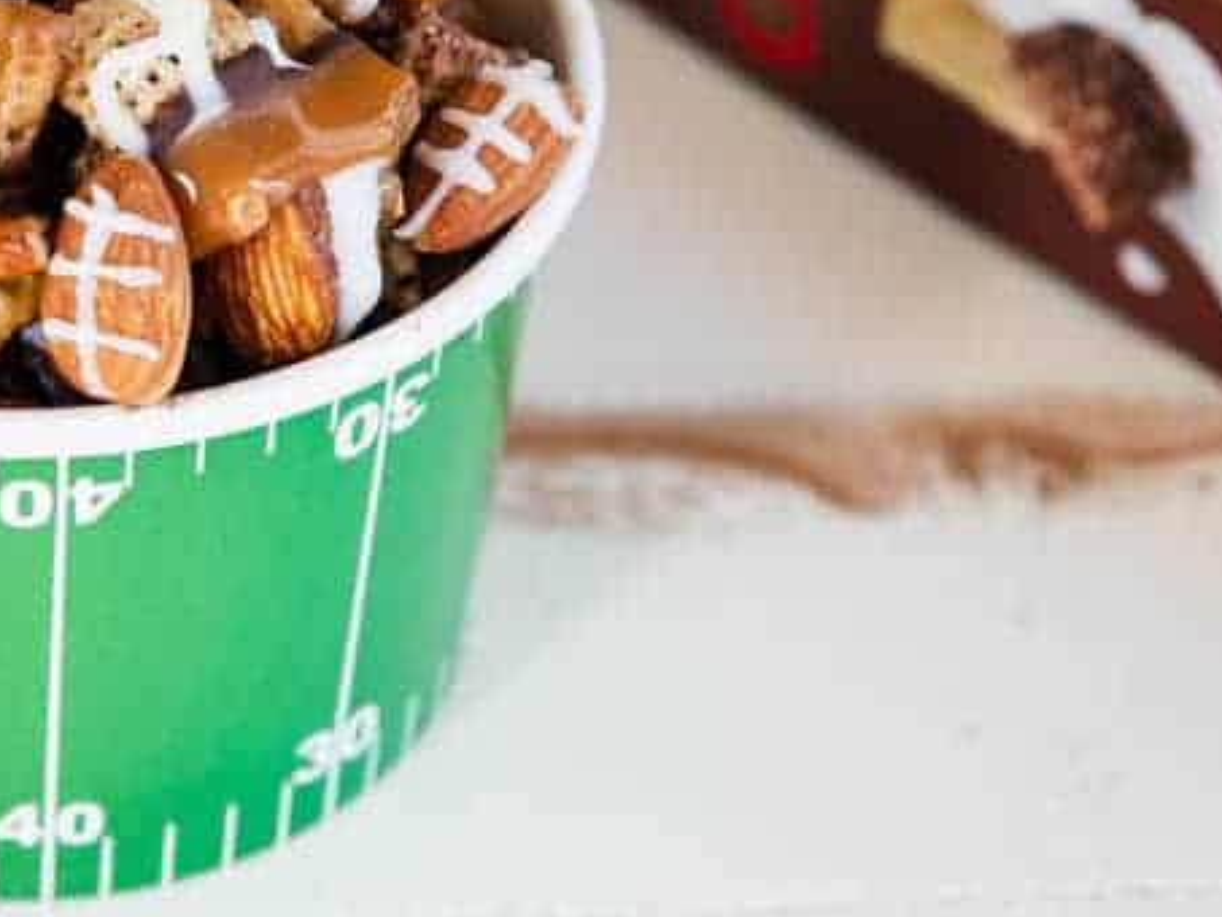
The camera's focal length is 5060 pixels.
Query: Can you tell how far the whole almond located at (120, 287) is from the camera in mm? A rough figure will do. Tell me briefly.
Result: 405 millimetres from the camera.
Query: Find the depth of the point at (1018, 9). Give it in mm. A rough figure will do. Tell me briefly.
Result: It's 503 millimetres away.
Query: Quick one: depth of the green paper cup located at (25, 551) in mm? A rough figure will do. Tell me briefly.
Result: It's roughly 424 millimetres from the lens.
Query: Is the white rim of cup located at (12, 424) or is the point at (748, 597) the farther one from the camera? Tell me briefly.
Result: The point at (748, 597) is deeper.
